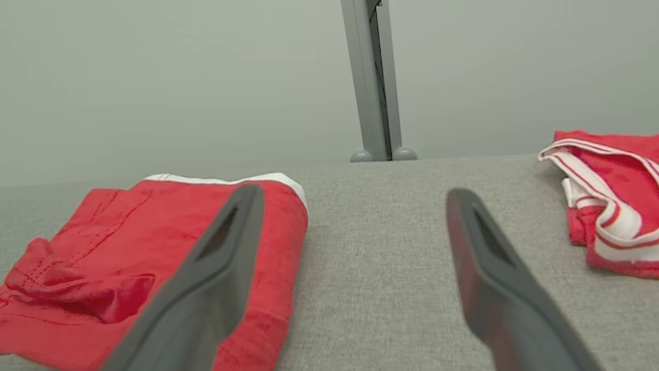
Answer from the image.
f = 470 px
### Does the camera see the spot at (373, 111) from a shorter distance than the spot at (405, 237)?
Nope

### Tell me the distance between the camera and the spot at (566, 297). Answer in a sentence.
From where the picture was taken, the spot at (566, 297) is about 0.255m away.

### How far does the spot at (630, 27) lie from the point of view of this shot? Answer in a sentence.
Along the camera's viewing axis, the spot at (630, 27) is 0.593m out.

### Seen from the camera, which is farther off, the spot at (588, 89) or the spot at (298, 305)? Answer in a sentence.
Of the two, the spot at (588, 89) and the spot at (298, 305), the farther is the spot at (588, 89).

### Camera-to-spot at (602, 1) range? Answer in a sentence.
The spot at (602, 1) appears at a camera distance of 0.588m.

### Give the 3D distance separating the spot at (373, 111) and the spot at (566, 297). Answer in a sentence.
Measured in 3D, the distance from the spot at (373, 111) to the spot at (566, 297) is 0.529m.

